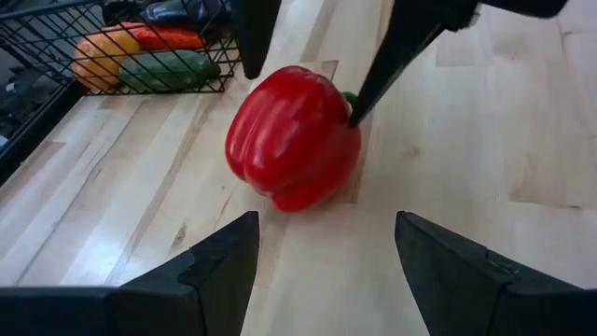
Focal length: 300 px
would the pepper at (293, 143) be more than 40 mm across
yes
Need depth of the pepper at (293, 143) from the camera. A rough figure will do.
around 158 mm
